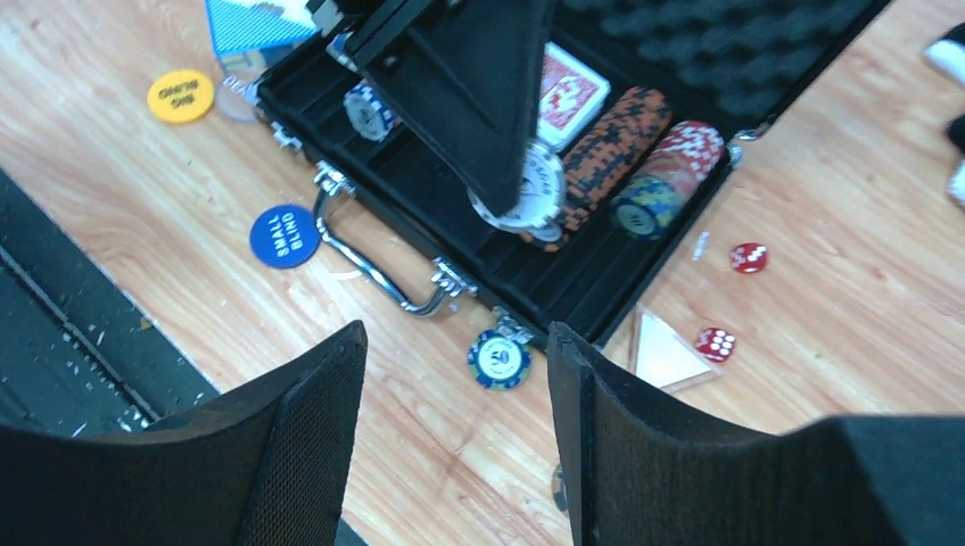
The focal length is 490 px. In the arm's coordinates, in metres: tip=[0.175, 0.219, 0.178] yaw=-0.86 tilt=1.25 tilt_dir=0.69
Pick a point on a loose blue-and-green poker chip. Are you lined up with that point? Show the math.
Loose blue-and-green poker chip: at (499, 358)
Spot straight below the gripper: (447, 402)
Error right in the image ≈ 0.032 m
Error up in the image ≈ 0.027 m
Image right, in the arm's axes = (cos(yaw), sin(yaw)) = (cos(-0.86), sin(-0.86)) = (0.652, -0.758)
Image up, in the arm's axes = (-sin(yaw), cos(yaw)) = (0.758, 0.652)
Move = error right × image right + error up × image up = 0.032 × (0.652, -0.758) + 0.027 × (0.758, 0.652) = (0.041, -0.007) m
Target = tip + move = (0.175, 0.219) + (0.041, -0.007) = (0.216, 0.212) m
Distance to move = √(0.041² + (-0.007)²) = 0.042 m
Lined up (within 0.02 m)? 0.042 ≥ 0.02, so no
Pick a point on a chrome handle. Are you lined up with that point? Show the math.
Chrome handle: at (370, 270)
Spot straight below the gripper: (447, 402)
Error right in the image ≈ -0.054 m
Error up in the image ≈ 0.083 m
Image right, in the arm's axes = (cos(yaw), sin(yaw)) = (cos(-0.86), sin(-0.86)) = (0.652, -0.758)
Image up, in the arm's axes = (-sin(yaw), cos(yaw)) = (0.758, 0.652)
Move = error right × image right + error up × image up = -0.054 × (0.652, -0.758) + 0.083 × (0.758, 0.652) = (0.028, 0.095) m
Target = tip + move = (0.175, 0.219) + (0.028, 0.095) = (0.203, 0.314) m
Distance to move = √(0.028² + 0.095²) = 0.099 m
Lined up (within 0.02 m)? 0.099 ≥ 0.02, so no
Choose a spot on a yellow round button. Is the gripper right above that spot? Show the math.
Yellow round button: at (180, 96)
Spot straight below the gripper: (447, 402)
Error right in the image ≈ -0.210 m
Error up in the image ≈ 0.223 m
Image right, in the arm's axes = (cos(yaw), sin(yaw)) = (cos(-0.86), sin(-0.86)) = (0.652, -0.758)
Image up, in the arm's axes = (-sin(yaw), cos(yaw)) = (0.758, 0.652)
Move = error right × image right + error up × image up = -0.210 × (0.652, -0.758) + 0.223 × (0.758, 0.652) = (0.032, 0.305) m
Target = tip + move = (0.175, 0.219) + (0.032, 0.305) = (0.207, 0.524) m
Distance to move = √(0.032² + 0.305²) = 0.307 m
Lined up (within 0.02 m)? 0.307 ≥ 0.02, so no
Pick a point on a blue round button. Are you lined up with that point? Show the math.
Blue round button: at (285, 237)
Spot straight below the gripper: (447, 402)
Error right in the image ≈ -0.114 m
Error up in the image ≈ 0.108 m
Image right, in the arm's axes = (cos(yaw), sin(yaw)) = (cos(-0.86), sin(-0.86)) = (0.652, -0.758)
Image up, in the arm's axes = (-sin(yaw), cos(yaw)) = (0.758, 0.652)
Move = error right × image right + error up × image up = -0.114 × (0.652, -0.758) + 0.108 × (0.758, 0.652) = (0.008, 0.157) m
Target = tip + move = (0.175, 0.219) + (0.008, 0.157) = (0.183, 0.376) m
Distance to move = √(0.008² + 0.157²) = 0.157 m
Lined up (within 0.02 m)? 0.157 ≥ 0.02, so no
